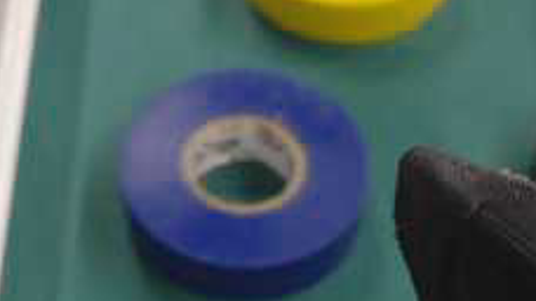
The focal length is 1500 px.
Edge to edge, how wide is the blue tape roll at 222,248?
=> 73mm
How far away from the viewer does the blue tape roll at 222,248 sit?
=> 431mm
